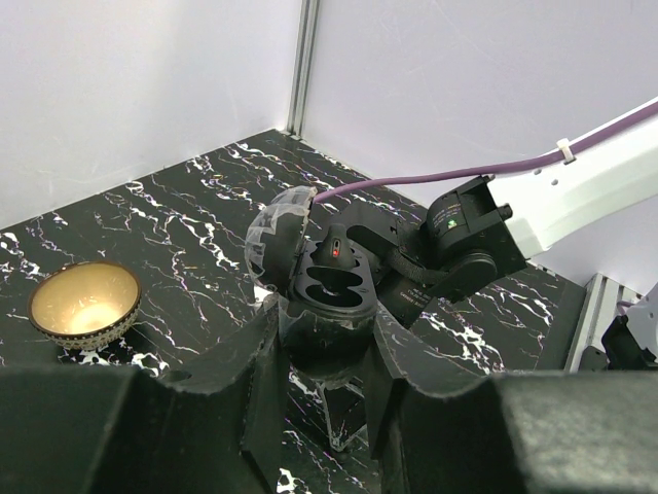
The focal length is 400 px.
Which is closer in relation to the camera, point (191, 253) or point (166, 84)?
point (191, 253)

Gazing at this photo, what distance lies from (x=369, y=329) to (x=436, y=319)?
0.51 metres

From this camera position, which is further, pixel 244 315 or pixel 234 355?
pixel 244 315

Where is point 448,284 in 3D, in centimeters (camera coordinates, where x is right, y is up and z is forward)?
(9.6, -2.7, 32.5)

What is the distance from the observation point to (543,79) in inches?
25.81

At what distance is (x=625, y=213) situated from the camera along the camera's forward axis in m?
0.68

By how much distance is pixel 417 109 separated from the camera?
2.629 feet

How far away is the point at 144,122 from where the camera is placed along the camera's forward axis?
0.67 metres

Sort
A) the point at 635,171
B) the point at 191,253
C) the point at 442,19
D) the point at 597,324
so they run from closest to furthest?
the point at 635,171, the point at 191,253, the point at 597,324, the point at 442,19

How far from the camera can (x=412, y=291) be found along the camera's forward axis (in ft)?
1.17

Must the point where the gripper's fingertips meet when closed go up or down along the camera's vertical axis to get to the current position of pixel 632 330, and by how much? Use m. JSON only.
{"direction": "down", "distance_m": 0.067}

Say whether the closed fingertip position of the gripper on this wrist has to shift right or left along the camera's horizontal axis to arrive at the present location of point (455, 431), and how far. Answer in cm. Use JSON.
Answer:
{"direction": "right", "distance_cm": 1.6}

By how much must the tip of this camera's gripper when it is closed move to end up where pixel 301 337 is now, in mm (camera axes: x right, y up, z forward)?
(-5, -2, -49)

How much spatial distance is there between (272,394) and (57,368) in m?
0.06

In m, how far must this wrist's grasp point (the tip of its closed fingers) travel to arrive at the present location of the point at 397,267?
0.19

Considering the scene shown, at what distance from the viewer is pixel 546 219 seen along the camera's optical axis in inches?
11.68

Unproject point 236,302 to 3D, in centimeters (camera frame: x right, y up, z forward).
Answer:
(-12.8, -7.0, 54.8)

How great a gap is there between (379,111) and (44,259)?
661mm

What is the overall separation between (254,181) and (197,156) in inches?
5.33

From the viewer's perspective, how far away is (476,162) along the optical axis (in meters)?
0.78

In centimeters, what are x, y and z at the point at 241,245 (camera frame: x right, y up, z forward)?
(-14.1, 0.8, 63.4)

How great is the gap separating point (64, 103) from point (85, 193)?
0.497ft

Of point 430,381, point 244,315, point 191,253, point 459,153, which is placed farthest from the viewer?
point 459,153

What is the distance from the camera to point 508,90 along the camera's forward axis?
27.26 inches

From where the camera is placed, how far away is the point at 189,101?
0.73 m

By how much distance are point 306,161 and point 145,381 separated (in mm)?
861
